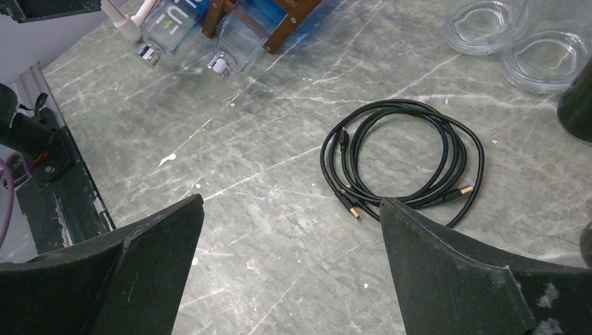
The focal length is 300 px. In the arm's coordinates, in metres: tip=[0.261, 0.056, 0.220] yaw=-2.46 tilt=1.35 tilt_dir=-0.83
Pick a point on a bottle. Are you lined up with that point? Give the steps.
Bottle: pixel (253, 20)
Where the gripper would land if lowered straight down: (349, 268)
Error right in the image ≈ -0.100 m
Error up in the image ≈ 0.327 m
Image right, in the arm's axes = (cos(yaw), sin(yaw)) = (cos(-2.46), sin(-2.46)) = (-0.777, -0.630)
Image up, in the arm's axes = (-sin(yaw), cos(yaw)) = (0.630, -0.777)
Move = error right * image right + error up * image up = -0.100 * (-0.777, -0.630) + 0.327 * (0.630, -0.777) = (0.284, -0.191) m
Target = tip + move = (0.261, 0.056) + (0.284, -0.191) = (0.545, -0.135) m
Length of the move = sqrt(0.284^2 + (-0.191)^2) = 0.342 m
Lined up (within 0.02 m)? 0.342 >= 0.02, so no
